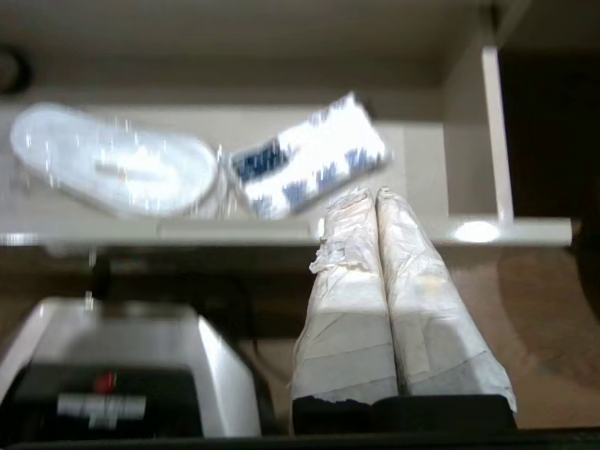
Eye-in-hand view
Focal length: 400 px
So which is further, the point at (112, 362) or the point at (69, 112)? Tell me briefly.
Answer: The point at (112, 362).
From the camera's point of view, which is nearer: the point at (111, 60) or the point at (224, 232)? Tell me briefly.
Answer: The point at (224, 232), I think.
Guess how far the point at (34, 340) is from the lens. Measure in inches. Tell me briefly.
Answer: Estimated at 26 inches.
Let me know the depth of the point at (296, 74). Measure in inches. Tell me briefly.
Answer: 22 inches from the camera.
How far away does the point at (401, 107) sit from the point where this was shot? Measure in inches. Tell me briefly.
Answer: About 21 inches.
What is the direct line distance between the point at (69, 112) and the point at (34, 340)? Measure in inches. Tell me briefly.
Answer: Approximately 14 inches.
